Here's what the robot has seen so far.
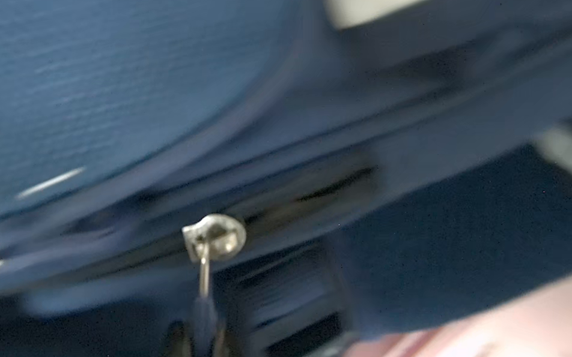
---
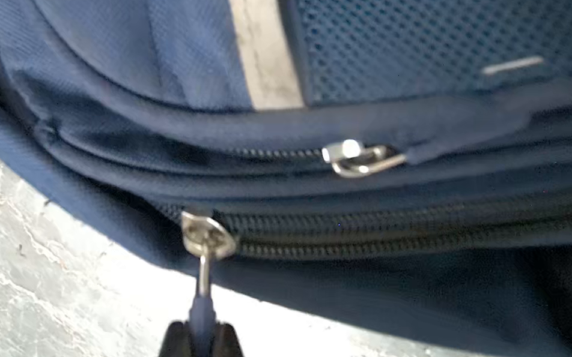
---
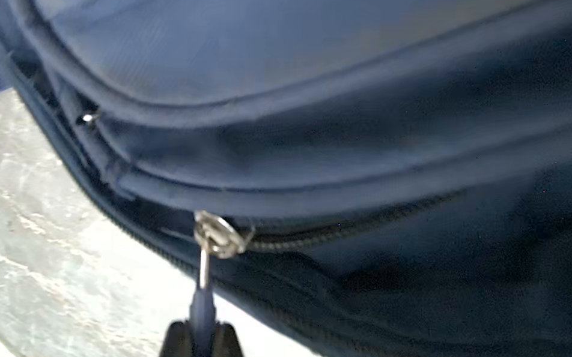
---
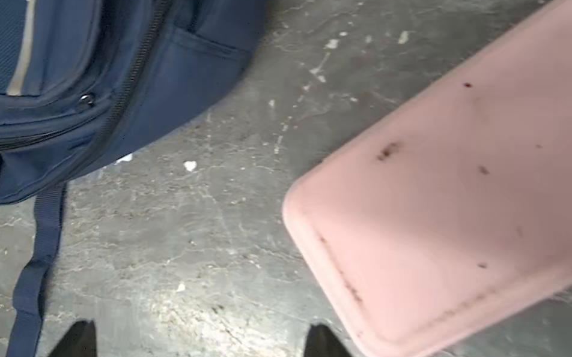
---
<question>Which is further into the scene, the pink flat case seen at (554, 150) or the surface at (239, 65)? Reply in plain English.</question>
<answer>Of the pink flat case seen at (554, 150) and the surface at (239, 65), the camera is farther from the surface at (239, 65).</answer>
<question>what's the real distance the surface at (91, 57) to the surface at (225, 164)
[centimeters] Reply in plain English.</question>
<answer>Measured point to point, the surface at (91, 57) and the surface at (225, 164) are 10 centimetres apart.</answer>
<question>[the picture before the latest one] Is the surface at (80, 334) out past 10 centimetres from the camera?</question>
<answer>Yes.</answer>
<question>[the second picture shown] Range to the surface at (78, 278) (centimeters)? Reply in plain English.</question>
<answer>The surface at (78, 278) has a depth from the camera of 20 centimetres.</answer>
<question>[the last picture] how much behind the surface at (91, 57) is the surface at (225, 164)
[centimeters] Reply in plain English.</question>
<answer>Compared with the surface at (91, 57), the surface at (225, 164) is farther from the lens by 5 centimetres.</answer>
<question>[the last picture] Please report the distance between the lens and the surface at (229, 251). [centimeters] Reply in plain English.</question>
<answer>The estimated depth of the surface at (229, 251) from the camera is 25 centimetres.</answer>
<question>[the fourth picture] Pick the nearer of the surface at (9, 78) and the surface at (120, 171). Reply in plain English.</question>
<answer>Of the surface at (9, 78) and the surface at (120, 171), nearest the camera position is the surface at (9, 78).</answer>
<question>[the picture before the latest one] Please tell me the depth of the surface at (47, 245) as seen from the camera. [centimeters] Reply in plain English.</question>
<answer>The surface at (47, 245) sits 20 centimetres from the camera.</answer>
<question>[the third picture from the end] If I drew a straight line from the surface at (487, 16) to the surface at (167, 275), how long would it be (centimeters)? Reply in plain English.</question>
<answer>Taking depth into account, the surface at (487, 16) and the surface at (167, 275) are 16 centimetres apart.</answer>
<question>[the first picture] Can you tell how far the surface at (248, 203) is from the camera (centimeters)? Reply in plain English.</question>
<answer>The surface at (248, 203) has a depth from the camera of 10 centimetres.</answer>
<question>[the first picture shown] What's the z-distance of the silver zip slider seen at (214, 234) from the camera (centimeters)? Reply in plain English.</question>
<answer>From the lens, the silver zip slider seen at (214, 234) is about 10 centimetres away.</answer>
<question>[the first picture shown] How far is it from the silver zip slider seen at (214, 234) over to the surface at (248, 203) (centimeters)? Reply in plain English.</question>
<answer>The actual distance between the silver zip slider seen at (214, 234) and the surface at (248, 203) is close to 1 centimetre.</answer>
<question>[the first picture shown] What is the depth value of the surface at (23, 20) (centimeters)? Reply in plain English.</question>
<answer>The camera is separated from the surface at (23, 20) by 6 centimetres.</answer>
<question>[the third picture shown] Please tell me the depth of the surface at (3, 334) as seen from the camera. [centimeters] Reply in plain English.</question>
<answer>The surface at (3, 334) appears at a camera distance of 22 centimetres.</answer>
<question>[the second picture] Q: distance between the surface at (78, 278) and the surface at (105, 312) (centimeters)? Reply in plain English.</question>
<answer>The surface at (78, 278) and the surface at (105, 312) are 2 centimetres apart.</answer>
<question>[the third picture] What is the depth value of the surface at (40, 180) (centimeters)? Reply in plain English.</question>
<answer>The surface at (40, 180) lies at roughly 19 centimetres from the camera.</answer>
